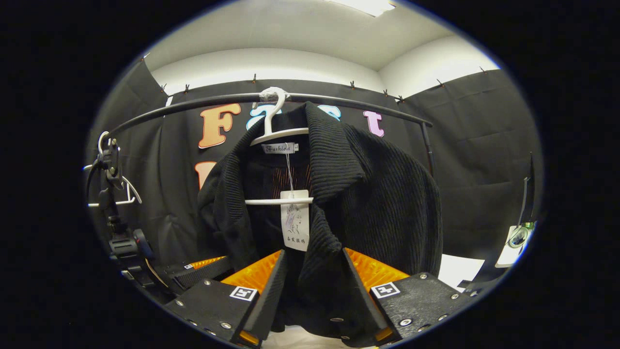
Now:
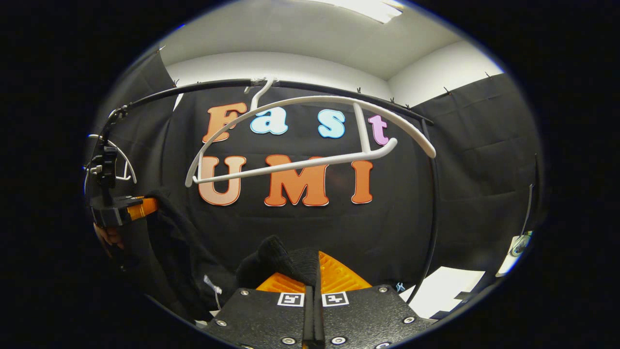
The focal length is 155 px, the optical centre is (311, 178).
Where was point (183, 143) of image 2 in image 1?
[179, 151]
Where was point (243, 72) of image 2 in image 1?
[235, 70]
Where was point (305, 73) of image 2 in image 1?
[296, 68]
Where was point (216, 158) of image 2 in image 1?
[215, 162]
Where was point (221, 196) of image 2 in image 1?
hidden
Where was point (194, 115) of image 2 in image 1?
[187, 120]
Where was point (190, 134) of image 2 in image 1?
[185, 140]
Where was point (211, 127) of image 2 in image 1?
[206, 131]
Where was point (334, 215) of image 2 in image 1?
hidden
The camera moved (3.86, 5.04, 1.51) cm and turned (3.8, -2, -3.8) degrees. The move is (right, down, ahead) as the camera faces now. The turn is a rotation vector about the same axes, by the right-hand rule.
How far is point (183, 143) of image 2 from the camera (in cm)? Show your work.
Same point in image 1: (179, 151)
Lens distortion: too large to triangulate
Estimated depth ≈ 72.8 cm
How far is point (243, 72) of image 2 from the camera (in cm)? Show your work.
Same point in image 1: (235, 70)
Lens distortion: too large to triangulate
Estimated depth ≈ 122.7 cm
